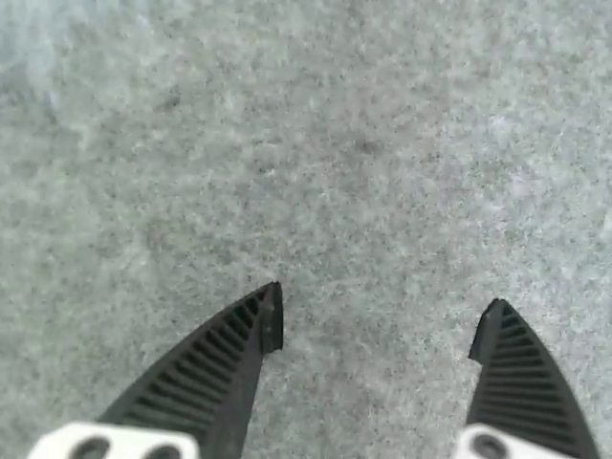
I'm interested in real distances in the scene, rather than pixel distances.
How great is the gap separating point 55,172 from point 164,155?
0.032 metres

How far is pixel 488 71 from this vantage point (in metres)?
0.167

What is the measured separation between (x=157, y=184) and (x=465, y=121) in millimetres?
113

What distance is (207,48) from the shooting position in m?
0.143

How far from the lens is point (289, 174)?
0.147 meters

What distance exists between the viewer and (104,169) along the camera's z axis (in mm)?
133

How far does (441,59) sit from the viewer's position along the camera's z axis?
163 millimetres

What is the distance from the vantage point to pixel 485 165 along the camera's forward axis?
0.537 feet

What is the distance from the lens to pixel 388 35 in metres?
0.159

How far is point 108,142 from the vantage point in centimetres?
13.4

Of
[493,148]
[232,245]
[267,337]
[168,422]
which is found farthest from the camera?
[493,148]

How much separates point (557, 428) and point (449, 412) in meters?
0.082

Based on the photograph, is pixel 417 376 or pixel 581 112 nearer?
pixel 417 376

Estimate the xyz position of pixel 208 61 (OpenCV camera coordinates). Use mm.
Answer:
(-31, -53, 143)

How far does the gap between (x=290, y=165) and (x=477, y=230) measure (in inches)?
2.90

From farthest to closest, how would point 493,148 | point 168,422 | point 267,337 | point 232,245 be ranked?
1. point 493,148
2. point 232,245
3. point 267,337
4. point 168,422

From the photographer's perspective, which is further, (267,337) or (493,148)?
(493,148)

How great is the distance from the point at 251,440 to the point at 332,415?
0.027 meters

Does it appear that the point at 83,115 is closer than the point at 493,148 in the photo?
Yes

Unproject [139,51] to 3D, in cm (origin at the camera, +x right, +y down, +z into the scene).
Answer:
(-5.1, -5.5, 13.8)

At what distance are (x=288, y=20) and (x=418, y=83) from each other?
0.171 feet

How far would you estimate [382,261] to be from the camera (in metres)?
0.153

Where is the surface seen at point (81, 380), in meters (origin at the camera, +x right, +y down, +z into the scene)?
(-0.064, 0.046, 0.128)
